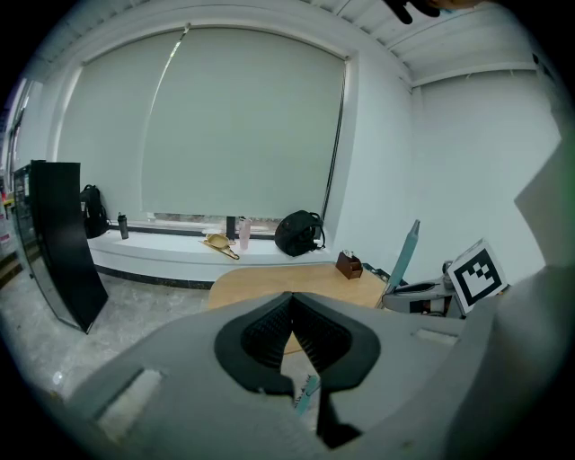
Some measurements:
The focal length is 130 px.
Operator: Is the teal handle seen at (404, 256) further back in the scene than the surface at (347, 282)? Answer yes or no.
Robot: no
Operator: Tell me how far into the scene the surface at (273, 157) sits, measured from the camera. Don't use digits.
Robot: one hundred six centimetres
Operator: what's the real distance the teal handle seen at (404, 256) to the surface at (260, 265)
Don't use digits.
Robot: one hundred three centimetres
Operator: Distance of the surface at (369, 228) from the lens? Don't use digits.
Robot: one hundred thirty-one centimetres
Operator: From the camera, how far is the surface at (270, 259)? Don't use digits.
Robot: one hundred ten centimetres
Operator: Need depth of the surface at (349, 189) from the camera. Don't use digits.
Robot: one hundred ten centimetres
Operator: For the log: distance between the surface at (273, 157) and the surface at (307, 340)? Don't use digits.
Robot: one hundred twenty centimetres
